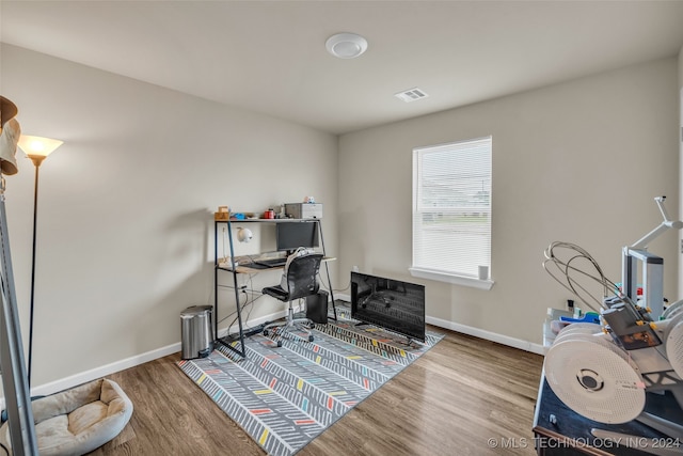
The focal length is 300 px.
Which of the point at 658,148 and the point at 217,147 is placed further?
the point at 217,147

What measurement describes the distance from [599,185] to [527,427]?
75.7 inches

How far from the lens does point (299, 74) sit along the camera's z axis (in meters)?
2.40

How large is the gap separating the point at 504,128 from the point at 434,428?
2626mm

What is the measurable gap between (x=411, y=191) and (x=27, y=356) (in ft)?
11.9

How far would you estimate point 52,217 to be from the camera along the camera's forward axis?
218 centimetres

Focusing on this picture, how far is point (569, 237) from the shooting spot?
256cm

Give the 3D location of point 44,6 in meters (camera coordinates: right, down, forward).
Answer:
(-1.63, -1.21, 1.63)

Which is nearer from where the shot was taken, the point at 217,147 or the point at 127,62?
the point at 127,62

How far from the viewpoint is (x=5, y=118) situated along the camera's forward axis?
1.04m

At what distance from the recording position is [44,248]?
2.15 m

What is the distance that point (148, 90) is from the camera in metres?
2.61

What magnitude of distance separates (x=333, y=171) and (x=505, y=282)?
2606 mm

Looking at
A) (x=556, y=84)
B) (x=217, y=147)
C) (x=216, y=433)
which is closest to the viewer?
(x=216, y=433)

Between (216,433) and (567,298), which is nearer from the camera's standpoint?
(216,433)

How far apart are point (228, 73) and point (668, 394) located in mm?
3107

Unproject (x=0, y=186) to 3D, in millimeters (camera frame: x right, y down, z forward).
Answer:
(-1257, -153, 1099)

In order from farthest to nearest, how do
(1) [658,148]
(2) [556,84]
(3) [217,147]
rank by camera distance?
(3) [217,147] → (2) [556,84] → (1) [658,148]

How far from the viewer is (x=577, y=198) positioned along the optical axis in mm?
2510

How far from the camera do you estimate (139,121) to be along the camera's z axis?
2564 millimetres

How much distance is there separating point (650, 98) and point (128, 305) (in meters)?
4.43

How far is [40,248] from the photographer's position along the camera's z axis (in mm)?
2133

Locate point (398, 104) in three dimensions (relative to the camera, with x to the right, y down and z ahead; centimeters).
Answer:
(59, -128, 307)
